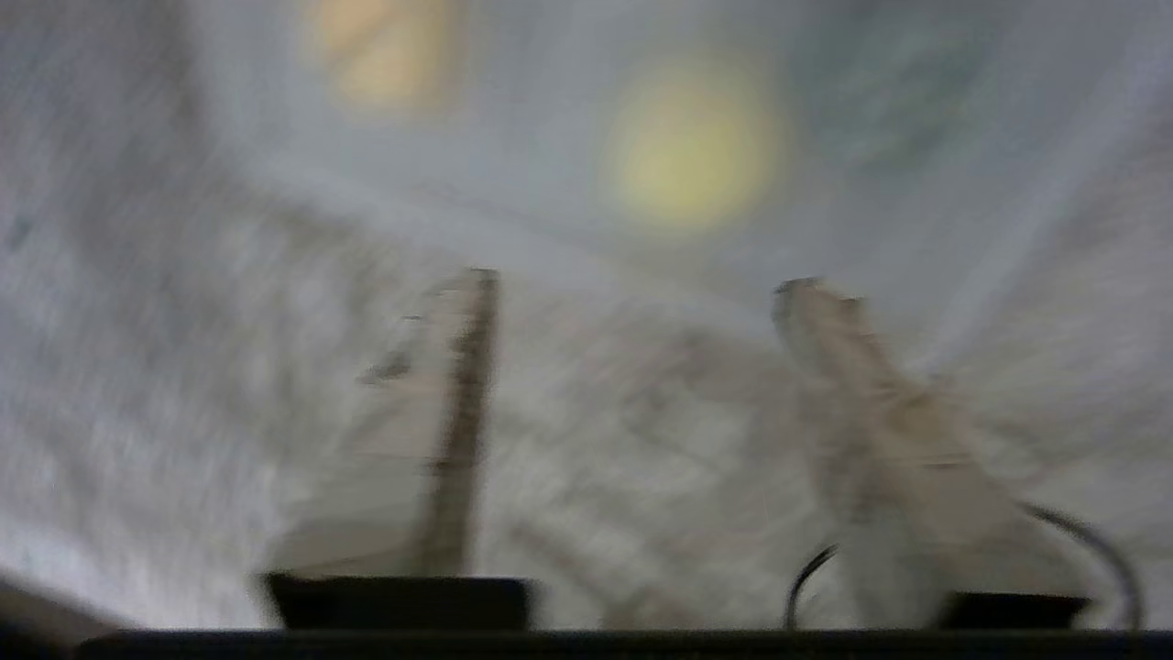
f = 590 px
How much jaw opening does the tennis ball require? 73mm.
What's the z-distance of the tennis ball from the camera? 259mm.
